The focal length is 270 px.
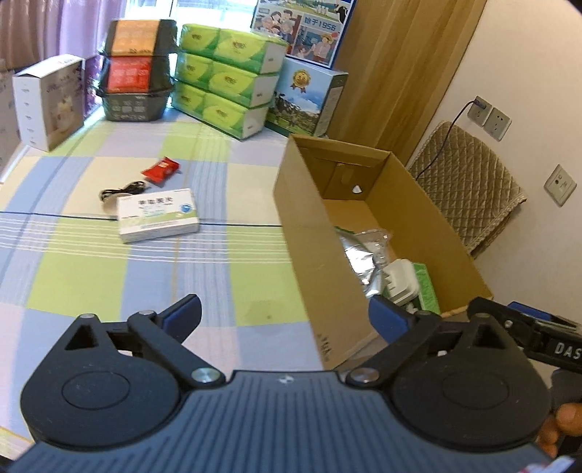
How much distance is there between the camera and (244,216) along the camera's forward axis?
44.6 cm

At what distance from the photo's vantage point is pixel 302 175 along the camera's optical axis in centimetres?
35.9

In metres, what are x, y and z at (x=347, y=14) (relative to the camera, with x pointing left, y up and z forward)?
(-0.142, 0.498, 0.464)

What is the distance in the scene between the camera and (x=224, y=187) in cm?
48.1

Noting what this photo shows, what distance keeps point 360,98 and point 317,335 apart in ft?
2.440

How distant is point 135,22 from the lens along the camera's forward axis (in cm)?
38.4

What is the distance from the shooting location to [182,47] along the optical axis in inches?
20.63

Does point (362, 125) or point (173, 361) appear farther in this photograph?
point (362, 125)

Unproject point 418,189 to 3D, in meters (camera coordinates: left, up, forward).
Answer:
(-0.224, 0.071, 0.417)

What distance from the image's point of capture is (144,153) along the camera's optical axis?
19.19 inches

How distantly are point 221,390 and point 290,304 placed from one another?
0.306 meters

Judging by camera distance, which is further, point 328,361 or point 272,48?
point 272,48

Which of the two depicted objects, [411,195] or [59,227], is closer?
[59,227]

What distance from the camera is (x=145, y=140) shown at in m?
0.518

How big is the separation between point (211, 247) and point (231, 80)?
1.251ft

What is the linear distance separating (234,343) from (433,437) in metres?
0.287

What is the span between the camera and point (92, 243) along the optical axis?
32.0 centimetres

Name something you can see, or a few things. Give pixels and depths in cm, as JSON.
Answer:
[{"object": "brown cardboard carton", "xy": [309, 233], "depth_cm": 33.8}, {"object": "white-and-green medicine box", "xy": [158, 215], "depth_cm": 36.3}, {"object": "red packet", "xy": [160, 170], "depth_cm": 43.4}, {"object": "checked counter", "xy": [91, 276], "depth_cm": 28.8}]
